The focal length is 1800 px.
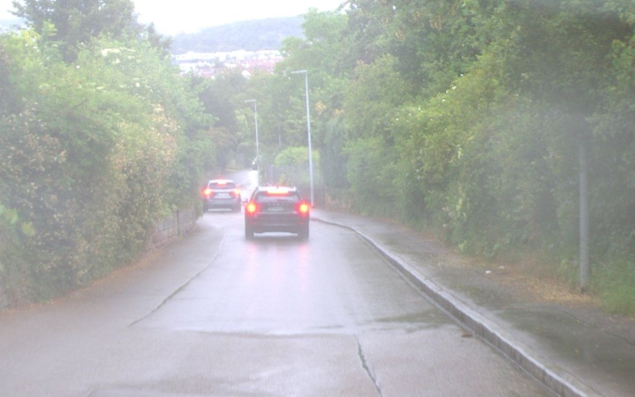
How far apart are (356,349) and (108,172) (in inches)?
388

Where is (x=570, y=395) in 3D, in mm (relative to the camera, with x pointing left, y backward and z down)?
(-1814, -12865, 1403)

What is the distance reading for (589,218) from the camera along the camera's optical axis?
24.1 meters

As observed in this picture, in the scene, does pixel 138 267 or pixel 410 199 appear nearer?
pixel 138 267

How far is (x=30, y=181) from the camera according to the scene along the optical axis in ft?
77.0

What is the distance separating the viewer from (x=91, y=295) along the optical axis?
76.5ft

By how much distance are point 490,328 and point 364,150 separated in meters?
46.3

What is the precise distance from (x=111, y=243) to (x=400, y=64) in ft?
96.7

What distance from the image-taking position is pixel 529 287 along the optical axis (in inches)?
911

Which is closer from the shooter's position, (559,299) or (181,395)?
(181,395)

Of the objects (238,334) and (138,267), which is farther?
(138,267)

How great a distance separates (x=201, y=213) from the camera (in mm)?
51092

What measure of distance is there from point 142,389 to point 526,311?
23.5 feet

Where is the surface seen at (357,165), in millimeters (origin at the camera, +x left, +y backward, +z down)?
(-1604, -71803, -1289)

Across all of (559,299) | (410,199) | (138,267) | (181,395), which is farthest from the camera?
(410,199)

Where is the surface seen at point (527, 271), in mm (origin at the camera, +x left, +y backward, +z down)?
(-3010, -25748, 1033)

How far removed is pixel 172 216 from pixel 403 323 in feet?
75.0

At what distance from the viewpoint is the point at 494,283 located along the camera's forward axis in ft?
78.5

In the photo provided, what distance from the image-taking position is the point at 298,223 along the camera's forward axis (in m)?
48.6

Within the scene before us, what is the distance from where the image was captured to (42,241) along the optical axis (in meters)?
23.4

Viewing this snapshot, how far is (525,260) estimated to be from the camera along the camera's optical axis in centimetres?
2835

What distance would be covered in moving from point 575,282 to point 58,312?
22.8 feet

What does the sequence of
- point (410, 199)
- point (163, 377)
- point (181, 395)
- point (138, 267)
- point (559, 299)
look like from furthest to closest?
1. point (410, 199)
2. point (138, 267)
3. point (559, 299)
4. point (163, 377)
5. point (181, 395)
